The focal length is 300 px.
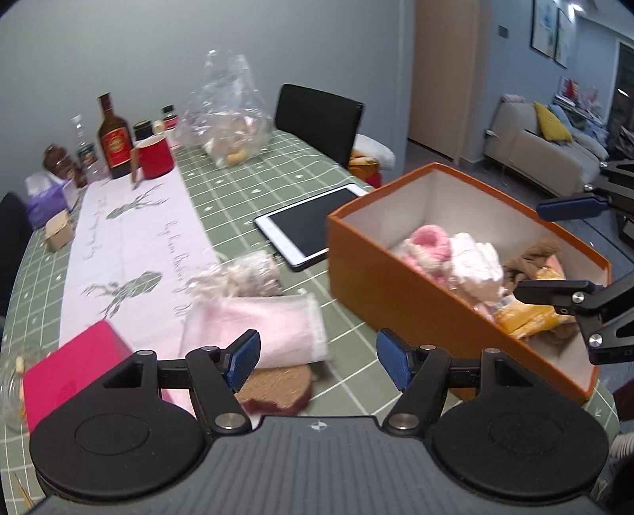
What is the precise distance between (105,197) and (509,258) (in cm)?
88.2

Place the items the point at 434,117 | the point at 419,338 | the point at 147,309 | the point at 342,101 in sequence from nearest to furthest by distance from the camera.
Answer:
the point at 419,338, the point at 147,309, the point at 342,101, the point at 434,117

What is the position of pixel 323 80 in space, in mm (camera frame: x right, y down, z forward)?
(22, -761, 1055)

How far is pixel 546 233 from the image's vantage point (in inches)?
11.72

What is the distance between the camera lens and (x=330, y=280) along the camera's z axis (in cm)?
35.6

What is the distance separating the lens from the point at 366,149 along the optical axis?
1.024m

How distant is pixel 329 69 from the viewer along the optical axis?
40.64 inches

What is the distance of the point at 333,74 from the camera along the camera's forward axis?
1060 millimetres

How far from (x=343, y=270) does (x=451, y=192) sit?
0.216 m

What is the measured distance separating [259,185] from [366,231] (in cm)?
30.9

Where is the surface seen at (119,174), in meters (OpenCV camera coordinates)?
(-0.579, -0.263, 0.690)

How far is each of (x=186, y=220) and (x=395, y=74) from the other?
128.1cm

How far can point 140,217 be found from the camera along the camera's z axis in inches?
20.78

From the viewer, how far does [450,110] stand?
209.9 centimetres

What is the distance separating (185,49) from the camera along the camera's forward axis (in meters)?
0.698

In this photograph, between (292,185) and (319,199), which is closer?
(319,199)

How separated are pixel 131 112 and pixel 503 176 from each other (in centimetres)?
268.5

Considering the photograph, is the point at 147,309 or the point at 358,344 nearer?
the point at 358,344

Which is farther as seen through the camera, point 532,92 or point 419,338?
point 532,92

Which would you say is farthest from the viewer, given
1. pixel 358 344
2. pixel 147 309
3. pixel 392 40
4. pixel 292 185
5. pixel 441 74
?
pixel 441 74

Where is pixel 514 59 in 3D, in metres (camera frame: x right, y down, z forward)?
(1.698, -1.781, 1.668)

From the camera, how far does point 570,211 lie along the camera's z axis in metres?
0.148

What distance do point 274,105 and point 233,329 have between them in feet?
3.286
